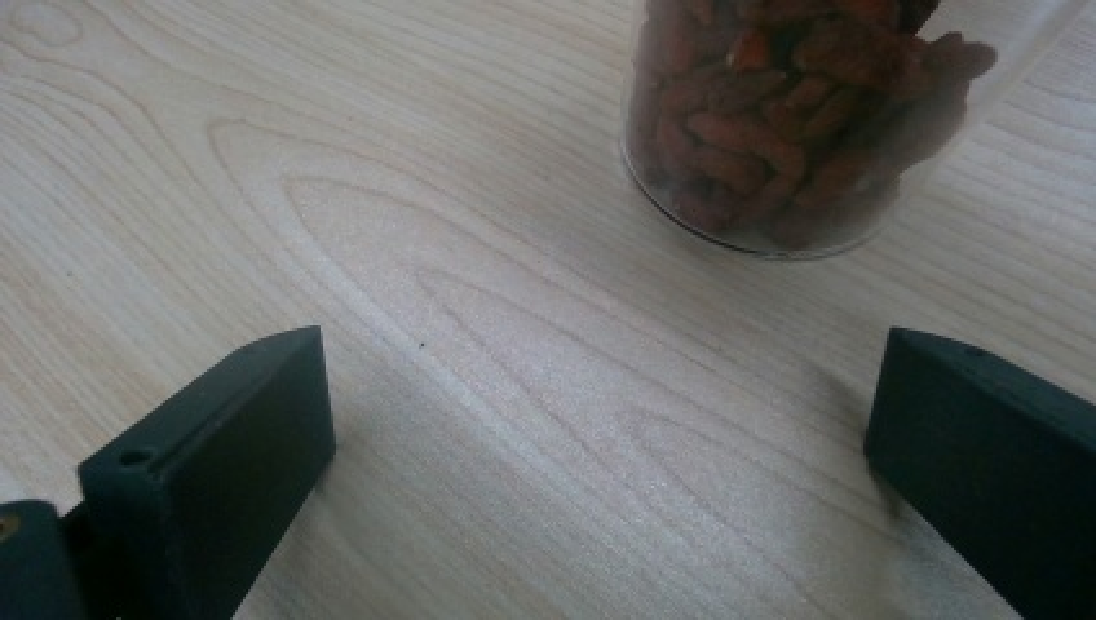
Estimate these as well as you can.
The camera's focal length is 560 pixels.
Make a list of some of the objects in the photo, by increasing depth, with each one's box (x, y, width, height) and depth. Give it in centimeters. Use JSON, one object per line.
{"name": "dried red berry", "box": [794, 18, 111, 72], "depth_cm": 6.8}
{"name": "dried red berry", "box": [729, 28, 44, 44], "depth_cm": 7.3}
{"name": "dried red berry", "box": [783, 75, 52, 36], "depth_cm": 7.4}
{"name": "dried red berry", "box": [801, 88, 75, 52], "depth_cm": 7.5}
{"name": "dried red berry", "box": [706, 70, 80, 44], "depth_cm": 7.8}
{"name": "dried red berry", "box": [760, 98, 46, 44], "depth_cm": 7.9}
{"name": "clear plastic cup", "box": [623, 0, 463, 258], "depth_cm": 8.1}
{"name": "dried red berry", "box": [688, 114, 118, 67], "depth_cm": 8.3}
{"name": "dried red berry", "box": [794, 150, 82, 59], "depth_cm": 8.4}
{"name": "dried red berry", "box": [659, 65, 67, 51], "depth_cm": 8.5}
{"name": "dried red berry", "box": [693, 147, 75, 49], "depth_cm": 8.9}
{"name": "dried red berry", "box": [734, 176, 65, 51], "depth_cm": 9.0}
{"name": "dried red berry", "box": [654, 116, 44, 65], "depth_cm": 9.4}
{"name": "dried red berry", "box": [672, 189, 60, 46], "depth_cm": 10.1}

